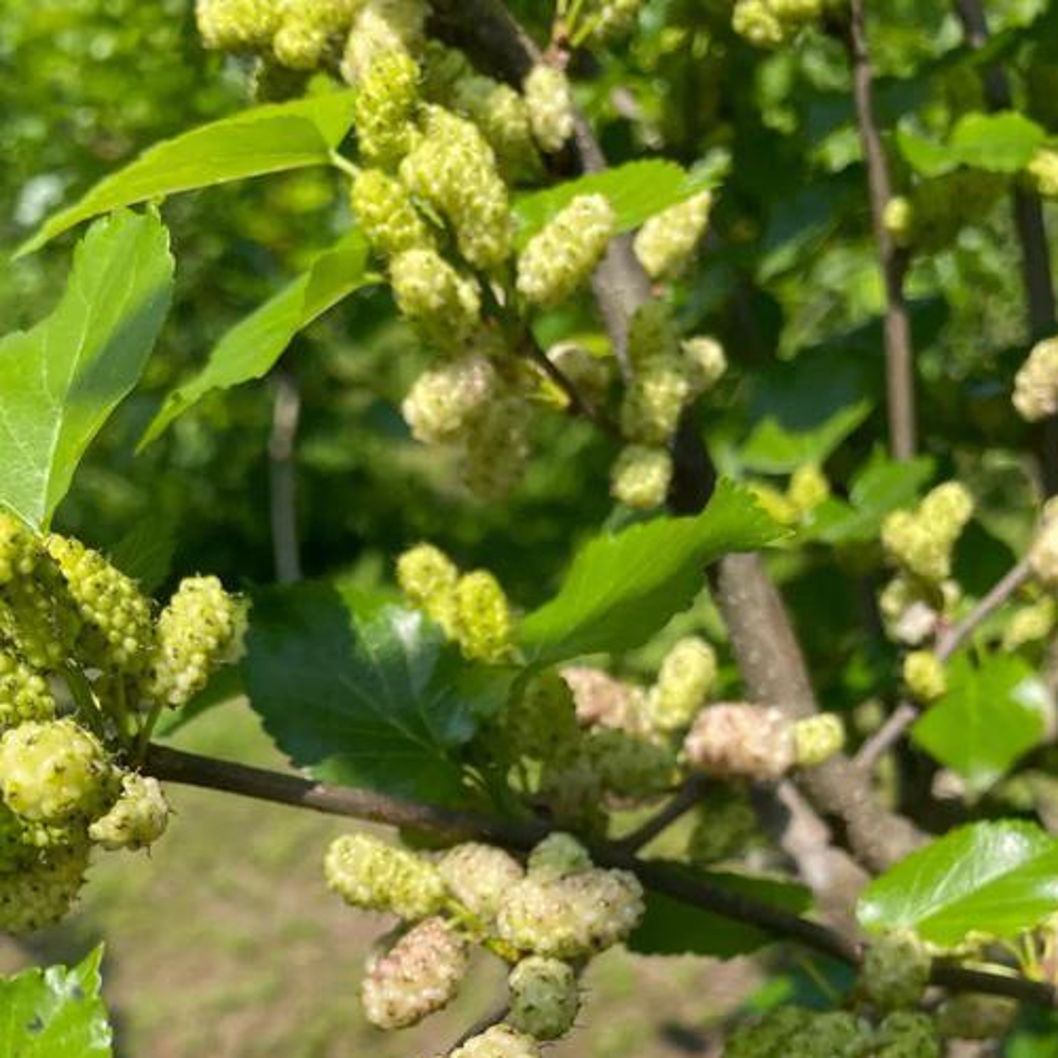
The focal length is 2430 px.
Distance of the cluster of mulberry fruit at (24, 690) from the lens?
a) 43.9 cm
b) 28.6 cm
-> b
